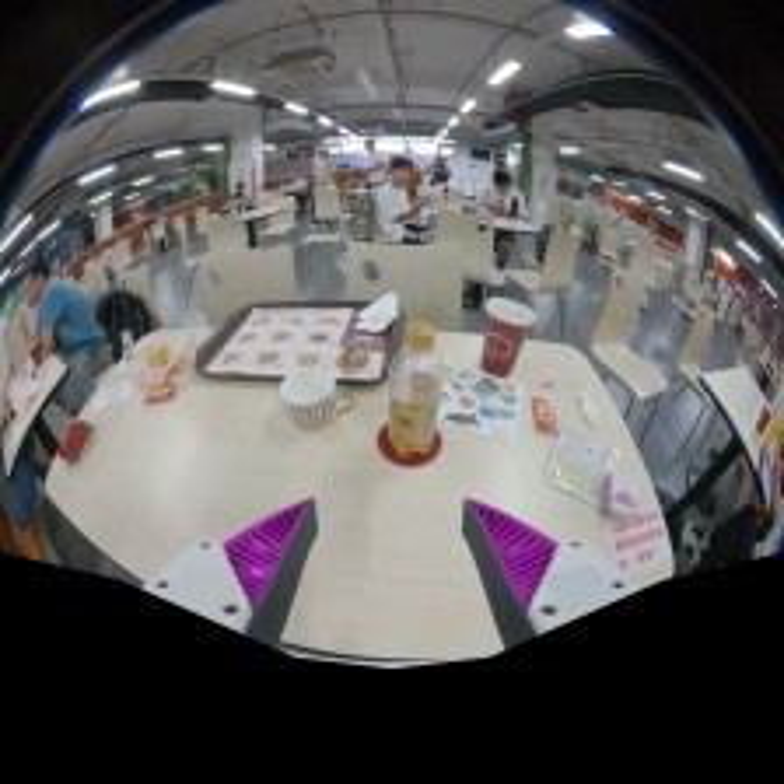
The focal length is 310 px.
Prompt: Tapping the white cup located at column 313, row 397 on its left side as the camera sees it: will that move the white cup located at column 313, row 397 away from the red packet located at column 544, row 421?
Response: No.

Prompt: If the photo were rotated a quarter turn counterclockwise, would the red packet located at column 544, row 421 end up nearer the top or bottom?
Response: Top.

